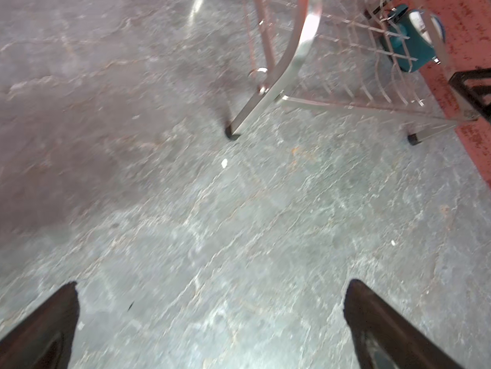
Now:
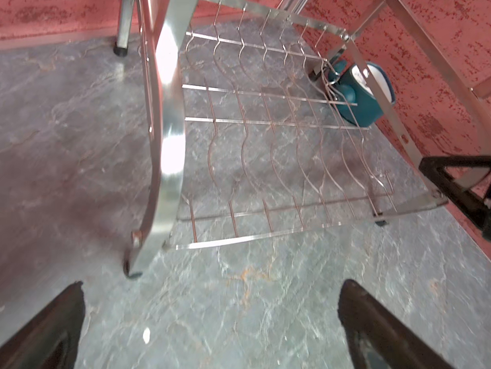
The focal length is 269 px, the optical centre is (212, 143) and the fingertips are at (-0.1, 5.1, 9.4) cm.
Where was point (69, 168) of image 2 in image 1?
[176, 43]
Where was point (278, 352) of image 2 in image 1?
[312, 205]
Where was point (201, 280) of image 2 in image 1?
[263, 143]
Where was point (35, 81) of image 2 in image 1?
out of view
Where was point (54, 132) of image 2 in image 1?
[166, 14]
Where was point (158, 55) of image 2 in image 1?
out of view
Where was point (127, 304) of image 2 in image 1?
[213, 140]
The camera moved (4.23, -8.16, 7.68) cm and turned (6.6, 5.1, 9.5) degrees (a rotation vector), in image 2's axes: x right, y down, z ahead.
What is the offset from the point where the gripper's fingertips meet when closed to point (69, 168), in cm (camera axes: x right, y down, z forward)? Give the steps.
Match in image 1: (176, 43)
Lens distortion: small, but non-square pixels can throw off triangulation
Depth ≈ 23.5 cm
Right of the camera = (x - centre x) * depth / focal length = (69 - 212) * 23.5 / 269 = -12.5 cm
Down from the camera = (y - centre y) * depth / focal length = (168 - 143) * 23.5 / 269 = 2.2 cm
Offset = (right, down, depth) - fingertips = (-12.5, 2.2, 23.5) - (-0.1, 5.1, 9.4) = (-12.4, -2.9, 14.1) cm
Would the fingertips close on that exact spot? no
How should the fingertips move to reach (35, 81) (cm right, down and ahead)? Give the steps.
Match in image 1: out of view, so can't triangulate
Depth ≈ 26.2 cm
Right of the camera ≈ -17.2 cm
Down from the camera ≈ -5.6 cm
Offset = (right, down, depth) - fingertips = (-17.2, -5.6, 26.2) - (-0.1, 5.1, 9.4) = (-17.1, -10.7, 16.8) cm
Would the fingertips close on that exact spot? no
